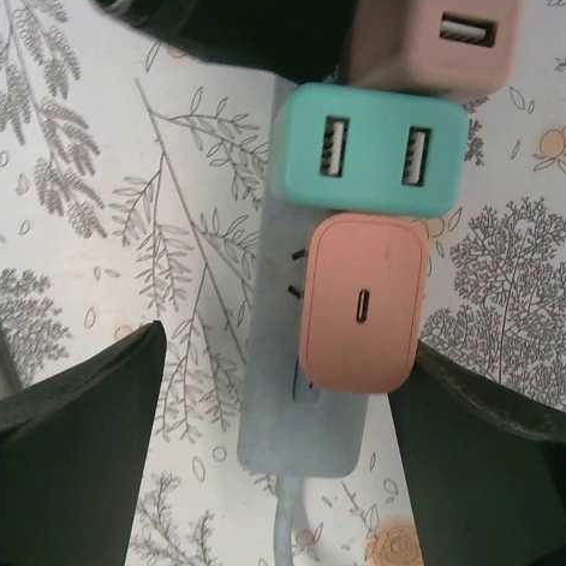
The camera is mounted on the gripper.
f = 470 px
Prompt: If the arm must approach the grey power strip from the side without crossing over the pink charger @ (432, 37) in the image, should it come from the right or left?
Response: left

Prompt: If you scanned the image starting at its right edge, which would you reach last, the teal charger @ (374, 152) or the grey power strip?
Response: the grey power strip

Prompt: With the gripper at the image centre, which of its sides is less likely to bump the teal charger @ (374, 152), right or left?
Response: left

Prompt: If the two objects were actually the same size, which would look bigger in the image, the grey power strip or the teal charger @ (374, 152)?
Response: the teal charger

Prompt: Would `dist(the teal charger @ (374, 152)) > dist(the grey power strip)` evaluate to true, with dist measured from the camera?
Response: no

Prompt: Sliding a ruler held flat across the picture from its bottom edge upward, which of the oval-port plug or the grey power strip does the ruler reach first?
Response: the grey power strip

